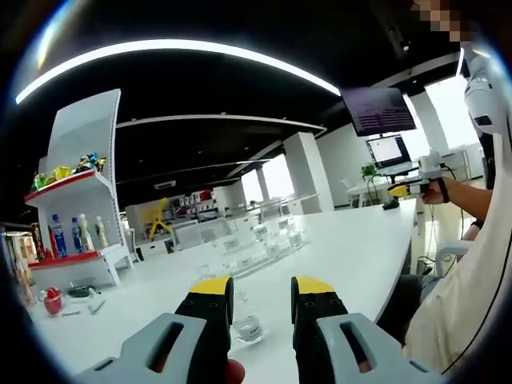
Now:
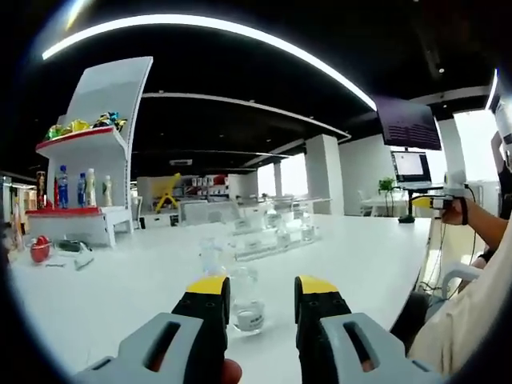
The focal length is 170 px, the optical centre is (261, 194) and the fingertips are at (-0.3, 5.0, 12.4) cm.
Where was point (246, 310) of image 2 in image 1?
[244, 324]
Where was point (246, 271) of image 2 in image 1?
[238, 294]
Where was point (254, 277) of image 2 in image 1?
[244, 299]
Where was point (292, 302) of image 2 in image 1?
[289, 304]
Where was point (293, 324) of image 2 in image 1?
[289, 327]
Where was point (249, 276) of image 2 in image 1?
[240, 298]
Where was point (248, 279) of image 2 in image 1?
[240, 301]
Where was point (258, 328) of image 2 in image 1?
[256, 337]
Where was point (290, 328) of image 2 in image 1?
[285, 335]
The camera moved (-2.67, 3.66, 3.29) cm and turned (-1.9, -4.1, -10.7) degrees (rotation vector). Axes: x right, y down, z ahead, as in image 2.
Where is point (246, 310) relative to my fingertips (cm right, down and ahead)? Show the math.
Match in image 1: (244, 324)
Lens distortion: too large to triangulate
Estimated depth ≈ 16.5 cm
Right of the camera ≈ -1.8 cm
Down from the camera ≈ 13.6 cm
From the fingertips = (right, down, depth) - fingertips = (-1.8, 13.6, 16.5) - (-0.3, 5.0, 12.4) = (-1.5, 8.6, 4.1) cm
If I closed now, would that point be between the fingertips? no
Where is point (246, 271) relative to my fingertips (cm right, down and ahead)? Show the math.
Match in image 1: (238, 294)
Lens distortion: too large to triangulate
Estimated depth ≈ 18.2 cm
Right of the camera ≈ -1.7 cm
Down from the camera ≈ 8.9 cm
From the fingertips = (right, down, depth) - fingertips = (-1.7, 8.9, 18.2) - (-0.3, 5.0, 12.4) = (-1.4, 3.9, 5.8) cm
If I closed now, would that point be between the fingertips? no
